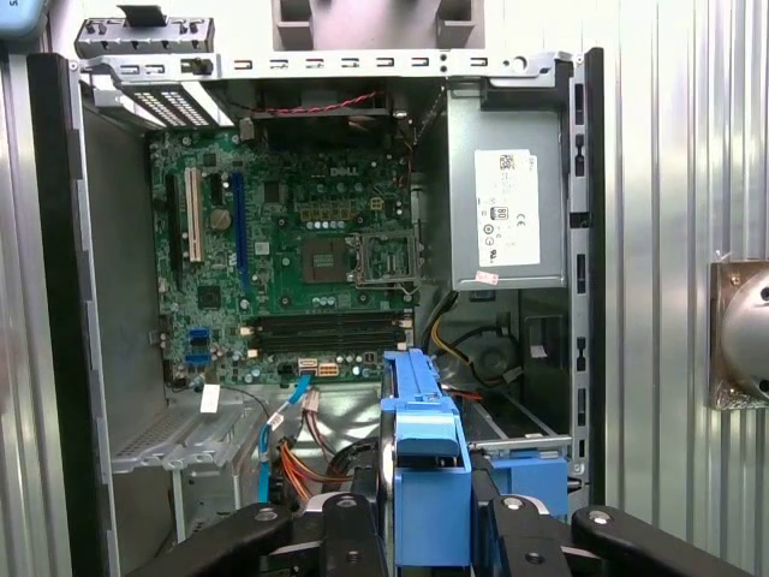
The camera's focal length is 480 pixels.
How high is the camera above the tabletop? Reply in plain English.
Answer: It's 18.7 inches up.
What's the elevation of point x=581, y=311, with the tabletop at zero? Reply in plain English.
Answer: It's 6.6 inches up.
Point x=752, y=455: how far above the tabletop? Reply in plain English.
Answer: Its height is 0.0 inches.
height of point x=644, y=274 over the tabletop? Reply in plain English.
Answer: It's 0.0 inches up.
